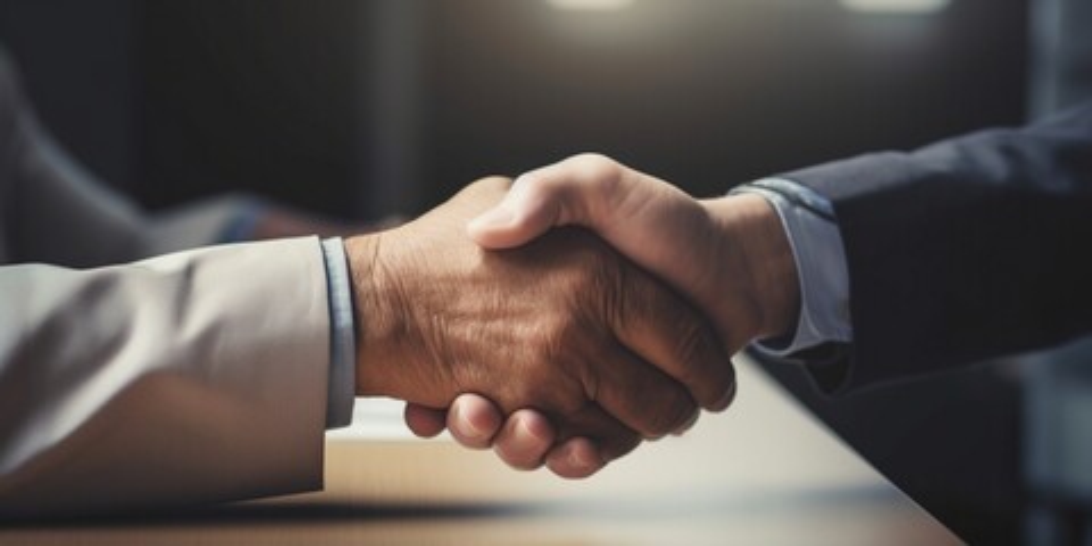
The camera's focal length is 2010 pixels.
what is distance of the light blue shirt cuff located at (340, 337) to the camera
In millimetres, please. Tell me briefly.
Maybe 917 mm.
From the image, estimate how long the light blue shirt cuff located at (340, 337) really is. In millimetres, please. Answer in a sentence.
That's around 86 mm.
